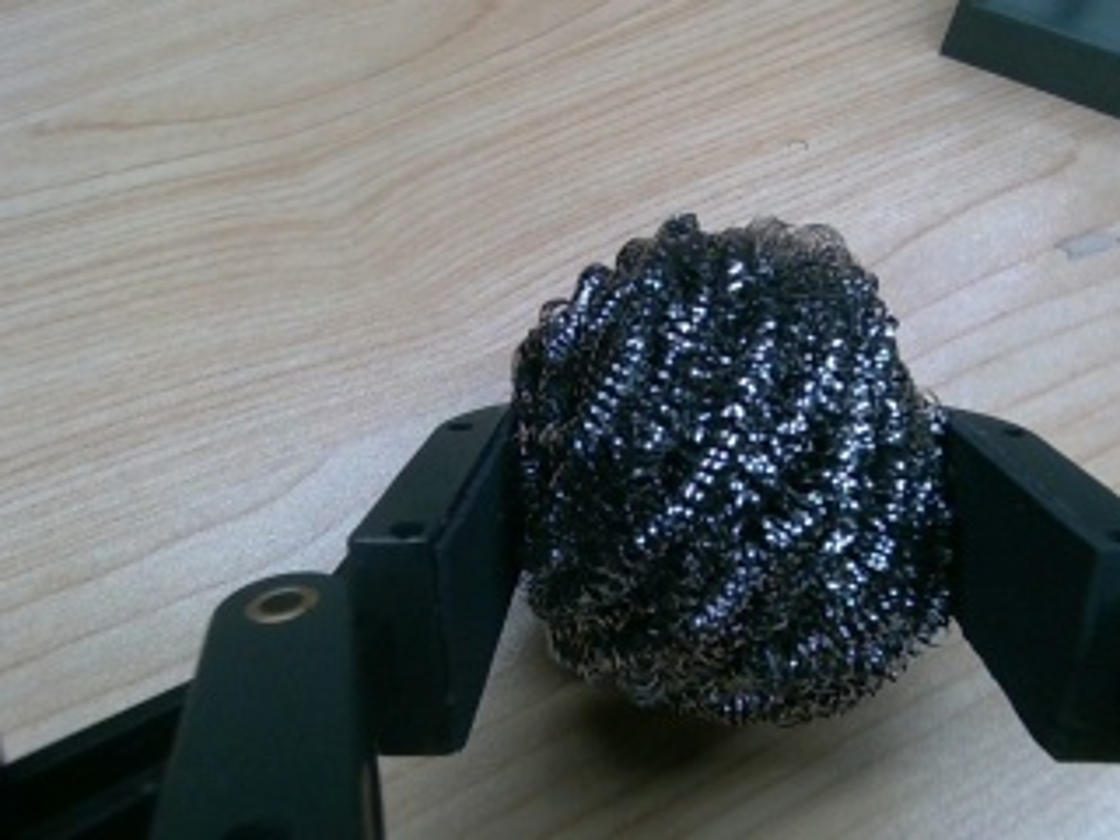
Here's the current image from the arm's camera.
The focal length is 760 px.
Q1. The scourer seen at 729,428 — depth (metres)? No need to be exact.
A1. around 0.07 metres

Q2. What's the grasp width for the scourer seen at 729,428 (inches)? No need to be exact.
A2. around 2 inches

